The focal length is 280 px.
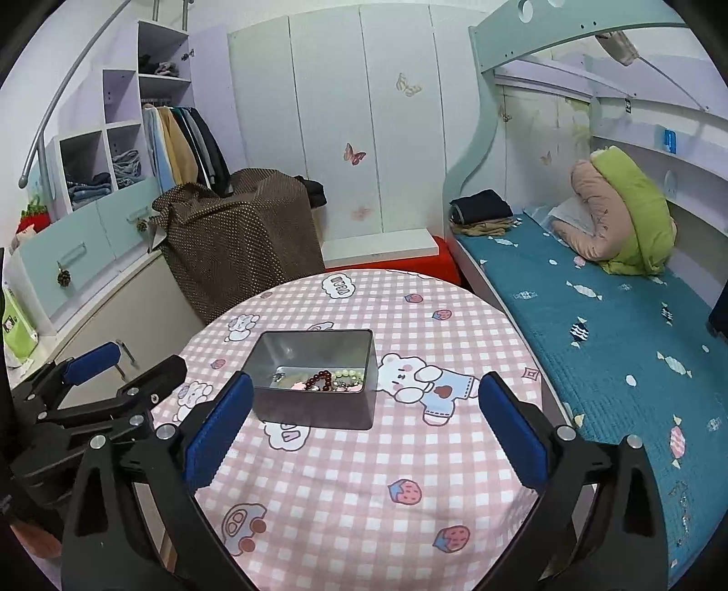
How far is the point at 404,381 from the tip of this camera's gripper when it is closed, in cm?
22.1

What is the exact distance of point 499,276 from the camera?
102.2 centimetres

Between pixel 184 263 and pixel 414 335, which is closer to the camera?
pixel 414 335

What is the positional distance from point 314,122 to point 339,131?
151 millimetres

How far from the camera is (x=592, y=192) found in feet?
3.10

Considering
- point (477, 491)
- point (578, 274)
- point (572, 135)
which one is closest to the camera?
point (477, 491)

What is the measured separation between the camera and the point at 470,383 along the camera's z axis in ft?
1.02

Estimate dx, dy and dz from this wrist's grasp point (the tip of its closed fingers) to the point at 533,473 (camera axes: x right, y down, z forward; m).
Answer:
(0.049, 0.016, -0.070)

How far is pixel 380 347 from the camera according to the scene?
39.4 centimetres

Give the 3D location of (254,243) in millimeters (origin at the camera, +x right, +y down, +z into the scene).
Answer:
(-364, -174, 879)

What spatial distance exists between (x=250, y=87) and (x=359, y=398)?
1693mm

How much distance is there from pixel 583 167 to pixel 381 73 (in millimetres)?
1177

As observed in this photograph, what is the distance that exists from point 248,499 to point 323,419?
12.3 cm

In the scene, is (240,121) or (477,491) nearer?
(477,491)

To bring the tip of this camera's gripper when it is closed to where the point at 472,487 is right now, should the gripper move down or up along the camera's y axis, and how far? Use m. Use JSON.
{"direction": "down", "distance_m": 0.142}

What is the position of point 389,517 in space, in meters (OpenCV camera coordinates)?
(0.023, 0.198, 0.193)

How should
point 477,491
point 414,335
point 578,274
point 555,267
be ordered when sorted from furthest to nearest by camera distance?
point 555,267 → point 578,274 → point 414,335 → point 477,491

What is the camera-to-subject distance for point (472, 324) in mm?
401

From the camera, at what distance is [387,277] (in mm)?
557

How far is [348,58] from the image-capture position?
3.647 feet

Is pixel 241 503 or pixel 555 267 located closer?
pixel 241 503

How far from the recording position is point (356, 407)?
0.25m

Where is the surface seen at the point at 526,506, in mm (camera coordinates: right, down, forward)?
(160, 208, 182)

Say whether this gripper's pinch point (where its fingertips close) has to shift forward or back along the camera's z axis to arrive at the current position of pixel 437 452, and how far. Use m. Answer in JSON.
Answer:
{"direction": "forward", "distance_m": 0.115}

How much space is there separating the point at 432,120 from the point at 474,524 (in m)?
1.66

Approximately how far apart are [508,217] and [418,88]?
0.86 m

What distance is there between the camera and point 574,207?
43.52 inches
